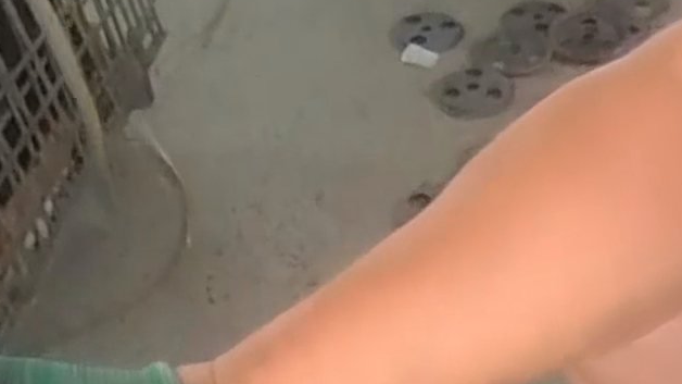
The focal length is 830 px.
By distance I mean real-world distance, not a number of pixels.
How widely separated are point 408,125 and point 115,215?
424 millimetres

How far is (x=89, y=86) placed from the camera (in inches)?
37.32

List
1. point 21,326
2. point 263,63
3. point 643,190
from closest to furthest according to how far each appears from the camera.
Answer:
point 643,190 → point 21,326 → point 263,63

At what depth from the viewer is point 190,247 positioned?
3.478 feet

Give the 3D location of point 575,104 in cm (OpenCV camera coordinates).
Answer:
(9.5, -3.5, 33.3)

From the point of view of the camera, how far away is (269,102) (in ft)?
4.07

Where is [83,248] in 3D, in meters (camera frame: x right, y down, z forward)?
(-0.309, 0.067, 1.020)

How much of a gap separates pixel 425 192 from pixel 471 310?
81.4 centimetres

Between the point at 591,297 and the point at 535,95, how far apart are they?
0.96 meters

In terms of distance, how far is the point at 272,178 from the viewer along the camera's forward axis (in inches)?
44.70

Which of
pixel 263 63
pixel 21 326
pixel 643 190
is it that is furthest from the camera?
pixel 263 63

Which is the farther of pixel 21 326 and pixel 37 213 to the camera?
pixel 21 326

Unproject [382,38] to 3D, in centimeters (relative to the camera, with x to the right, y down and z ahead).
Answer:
(7.0, -25.6, 137.3)

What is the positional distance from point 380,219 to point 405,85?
0.861 feet

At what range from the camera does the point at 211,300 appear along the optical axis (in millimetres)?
1032

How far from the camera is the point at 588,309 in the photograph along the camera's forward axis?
313 millimetres

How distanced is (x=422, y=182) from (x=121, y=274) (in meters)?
0.41

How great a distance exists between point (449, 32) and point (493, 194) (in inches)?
43.22

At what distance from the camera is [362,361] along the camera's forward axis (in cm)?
30.3

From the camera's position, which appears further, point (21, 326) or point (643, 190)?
point (21, 326)

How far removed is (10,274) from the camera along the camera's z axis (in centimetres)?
81.8

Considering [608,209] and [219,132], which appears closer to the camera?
[608,209]

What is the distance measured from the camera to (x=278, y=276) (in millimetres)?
1051
